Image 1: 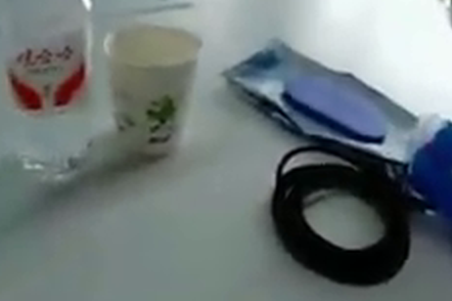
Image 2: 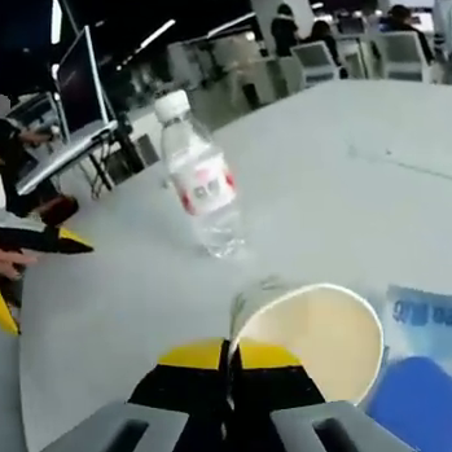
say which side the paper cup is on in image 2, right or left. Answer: right
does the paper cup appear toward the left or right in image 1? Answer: left
